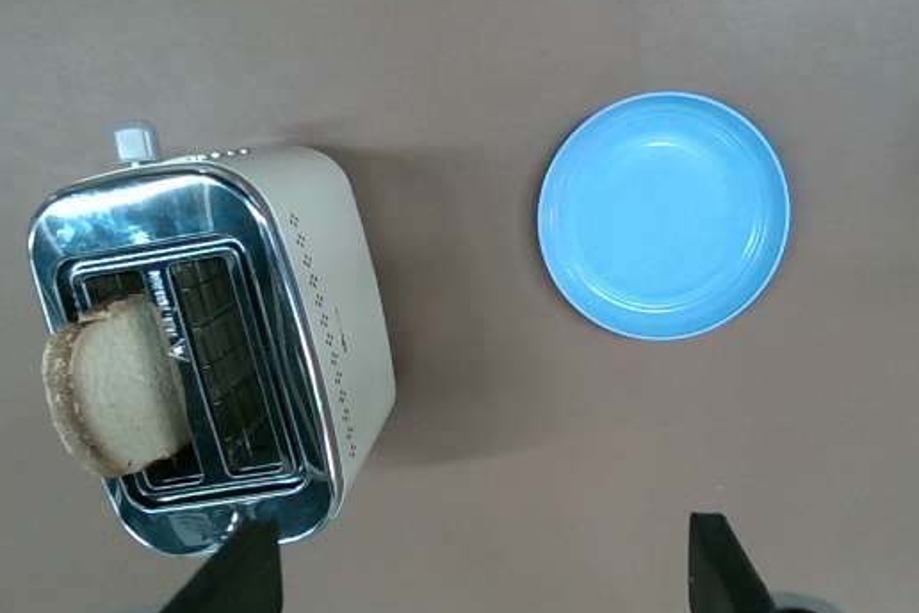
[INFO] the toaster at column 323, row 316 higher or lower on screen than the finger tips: higher
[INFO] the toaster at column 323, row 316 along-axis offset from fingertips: 27.6 centimetres
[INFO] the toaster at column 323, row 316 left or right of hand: left
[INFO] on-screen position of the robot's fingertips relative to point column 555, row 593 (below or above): above
